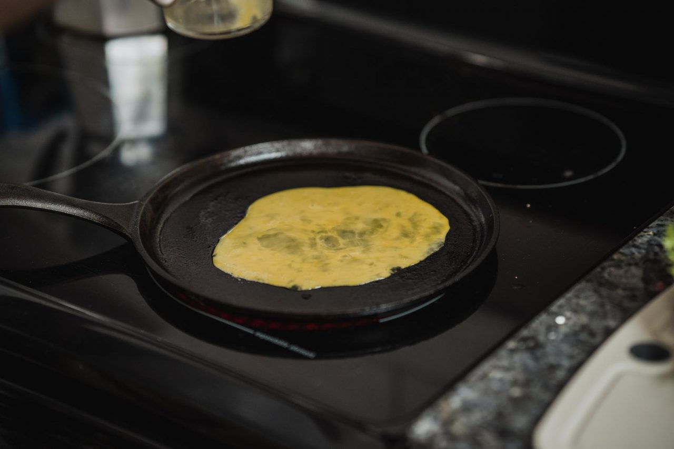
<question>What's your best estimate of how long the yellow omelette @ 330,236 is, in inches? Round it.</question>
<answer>7</answer>
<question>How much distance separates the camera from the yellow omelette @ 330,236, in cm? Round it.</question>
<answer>90</answer>
